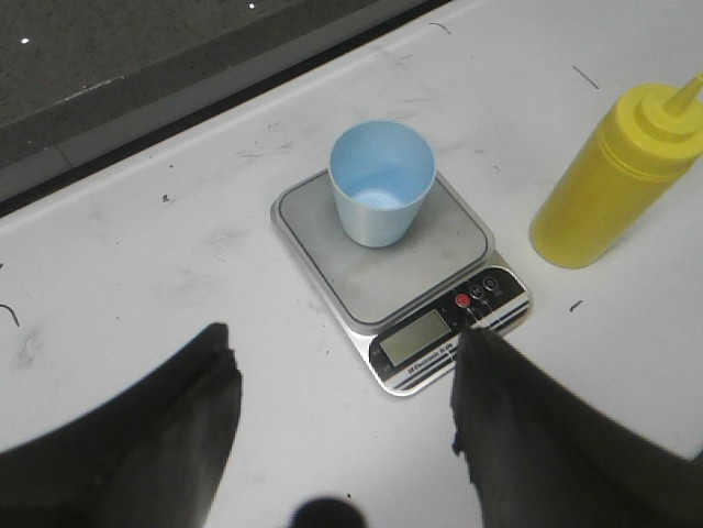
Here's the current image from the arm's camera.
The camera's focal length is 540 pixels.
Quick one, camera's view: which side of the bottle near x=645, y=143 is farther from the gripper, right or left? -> right
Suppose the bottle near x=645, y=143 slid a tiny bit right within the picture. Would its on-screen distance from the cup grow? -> yes
